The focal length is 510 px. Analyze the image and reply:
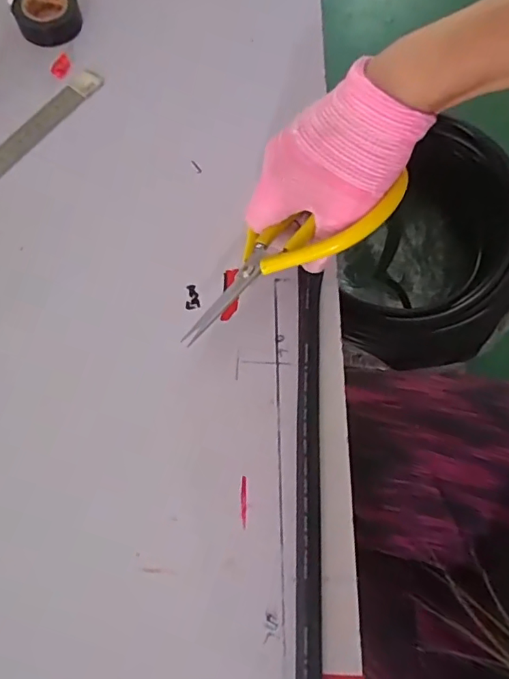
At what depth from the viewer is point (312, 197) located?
29.6 cm

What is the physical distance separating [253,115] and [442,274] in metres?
0.74

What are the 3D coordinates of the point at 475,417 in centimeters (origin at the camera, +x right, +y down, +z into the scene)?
(17.4, 6.1, 42.0)

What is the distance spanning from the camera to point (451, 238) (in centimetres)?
117.8

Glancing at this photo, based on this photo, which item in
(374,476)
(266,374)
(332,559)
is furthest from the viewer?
(374,476)

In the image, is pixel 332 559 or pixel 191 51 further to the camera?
pixel 191 51

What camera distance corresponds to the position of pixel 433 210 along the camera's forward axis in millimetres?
1158

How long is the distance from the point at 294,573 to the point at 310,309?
0.528 feet

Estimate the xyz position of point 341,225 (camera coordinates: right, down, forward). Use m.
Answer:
(0.050, -0.067, 0.302)

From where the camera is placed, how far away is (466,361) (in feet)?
3.33

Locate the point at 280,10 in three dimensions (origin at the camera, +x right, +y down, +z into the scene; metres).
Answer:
(0.021, -0.278, 0.428)

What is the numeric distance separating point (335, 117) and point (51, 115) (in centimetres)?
23.4

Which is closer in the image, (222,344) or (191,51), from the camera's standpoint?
(222,344)

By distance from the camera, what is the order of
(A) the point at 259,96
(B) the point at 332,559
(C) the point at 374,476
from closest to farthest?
1. (B) the point at 332,559
2. (C) the point at 374,476
3. (A) the point at 259,96

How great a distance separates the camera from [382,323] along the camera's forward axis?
2.996 feet

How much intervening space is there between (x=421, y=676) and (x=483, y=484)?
14.7 centimetres

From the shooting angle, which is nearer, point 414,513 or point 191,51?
point 414,513

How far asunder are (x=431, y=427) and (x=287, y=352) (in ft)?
0.49

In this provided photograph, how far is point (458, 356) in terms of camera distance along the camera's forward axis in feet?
3.23

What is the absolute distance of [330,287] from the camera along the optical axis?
13.72 inches

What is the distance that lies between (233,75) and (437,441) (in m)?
0.38

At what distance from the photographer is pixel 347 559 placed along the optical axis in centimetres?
30.4

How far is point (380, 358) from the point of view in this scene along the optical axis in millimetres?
963
